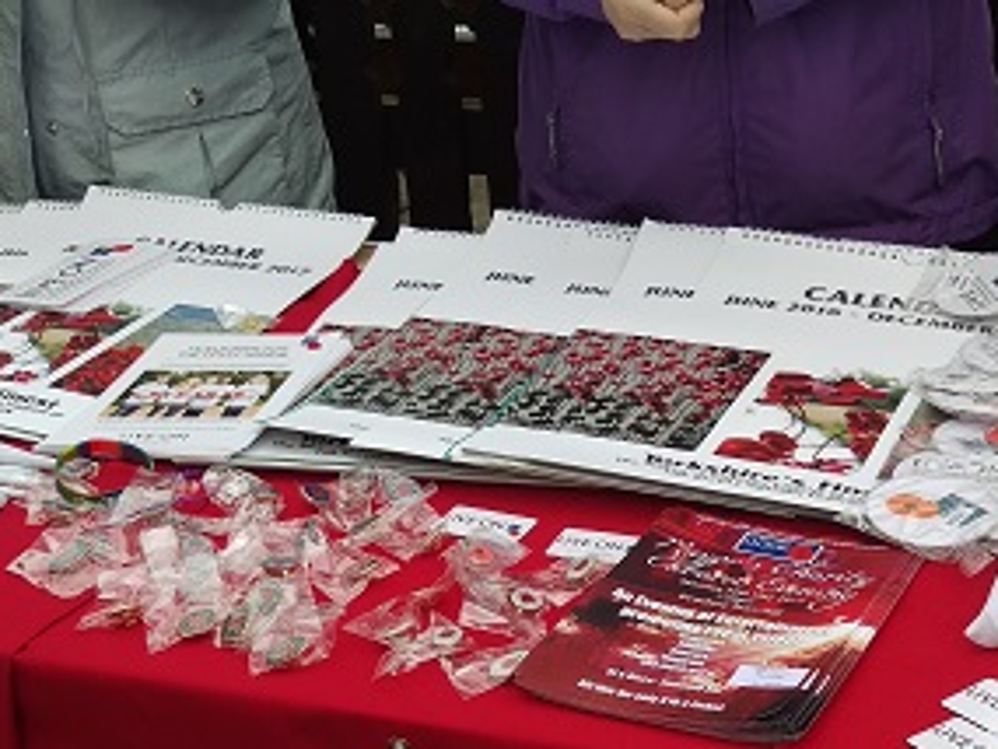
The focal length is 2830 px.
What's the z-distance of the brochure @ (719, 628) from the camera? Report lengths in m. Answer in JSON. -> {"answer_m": 2.04}
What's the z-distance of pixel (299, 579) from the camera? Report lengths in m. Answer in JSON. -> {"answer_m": 2.16}
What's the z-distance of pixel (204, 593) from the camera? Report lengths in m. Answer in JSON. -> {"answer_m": 2.15}
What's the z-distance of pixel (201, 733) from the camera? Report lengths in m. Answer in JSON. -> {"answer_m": 2.07}
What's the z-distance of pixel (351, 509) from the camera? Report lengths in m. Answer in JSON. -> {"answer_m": 2.27}
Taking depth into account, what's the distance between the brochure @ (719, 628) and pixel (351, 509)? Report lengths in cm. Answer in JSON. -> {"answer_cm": 37}
